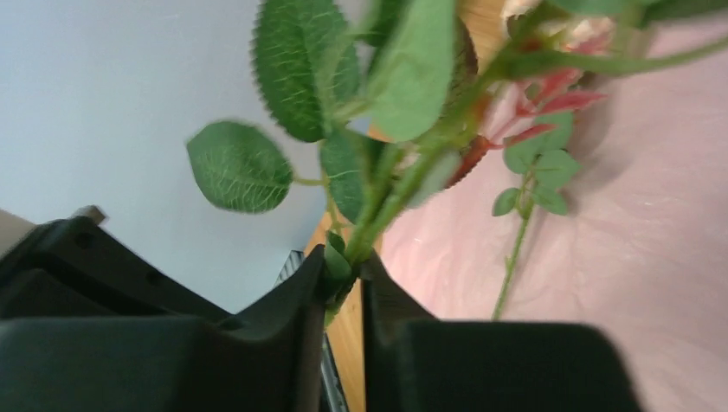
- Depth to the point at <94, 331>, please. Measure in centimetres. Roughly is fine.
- About 3 cm.
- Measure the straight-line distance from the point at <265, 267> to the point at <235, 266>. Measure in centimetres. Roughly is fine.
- About 6 cm.
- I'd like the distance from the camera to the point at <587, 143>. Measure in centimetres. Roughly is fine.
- About 31 cm.
